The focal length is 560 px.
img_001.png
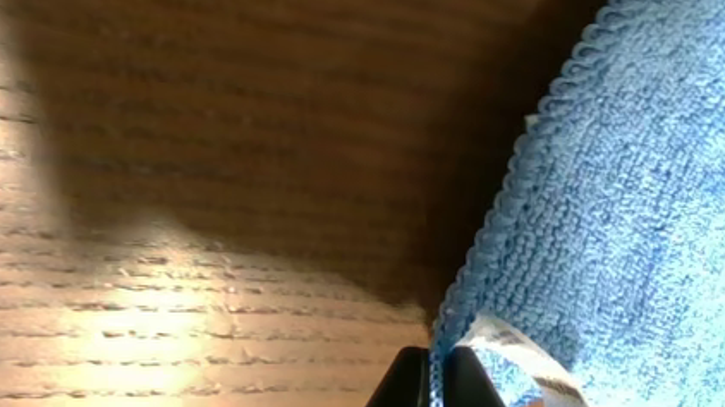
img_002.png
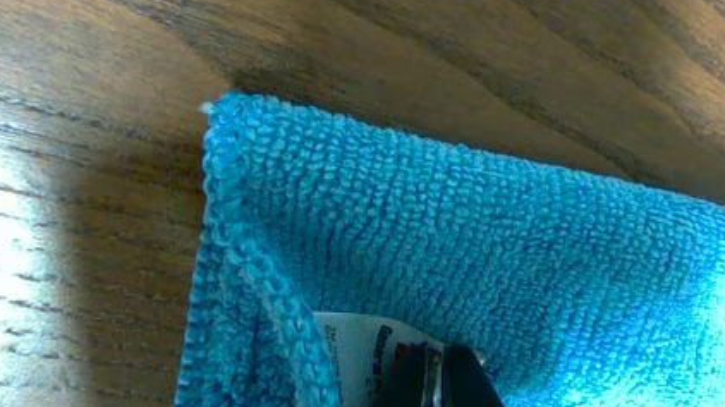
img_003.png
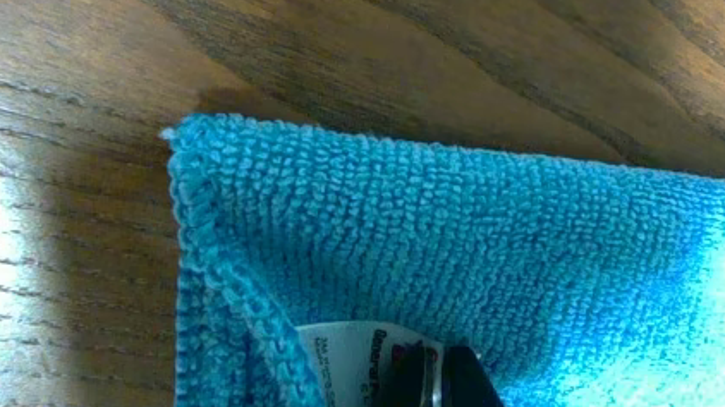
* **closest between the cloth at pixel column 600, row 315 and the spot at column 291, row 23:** The spot at column 291, row 23.
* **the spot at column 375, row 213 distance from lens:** 85mm.
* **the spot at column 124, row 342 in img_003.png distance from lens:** 89mm.
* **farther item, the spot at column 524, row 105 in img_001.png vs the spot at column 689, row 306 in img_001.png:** The spot at column 689, row 306 in img_001.png.
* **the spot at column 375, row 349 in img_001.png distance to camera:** 112mm.
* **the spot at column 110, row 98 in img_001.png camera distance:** 75mm.
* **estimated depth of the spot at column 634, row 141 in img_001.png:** 93mm.
